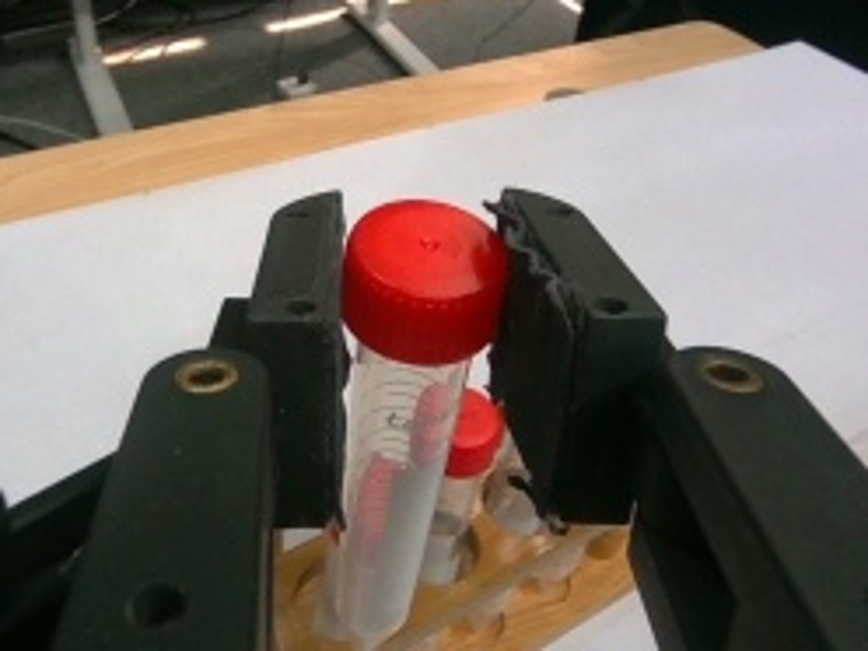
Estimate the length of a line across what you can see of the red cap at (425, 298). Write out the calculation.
True size ≈ 2.0 cm
Edge pixels: (425, 201), (425, 362)
Apparent size = 362 - 201 = 161 px
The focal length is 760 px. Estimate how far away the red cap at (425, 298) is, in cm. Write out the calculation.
Depth = focal length × true size / apparent size = 760 × 2.0 / 161 = 9.4 cm
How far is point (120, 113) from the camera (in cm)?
160.4
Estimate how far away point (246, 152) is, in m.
0.53
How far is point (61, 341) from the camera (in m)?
0.36
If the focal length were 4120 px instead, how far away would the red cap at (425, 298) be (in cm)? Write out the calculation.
Depth = focal length × true size / apparent size = 4120 × 2.0 / 161 = 51.2 cm
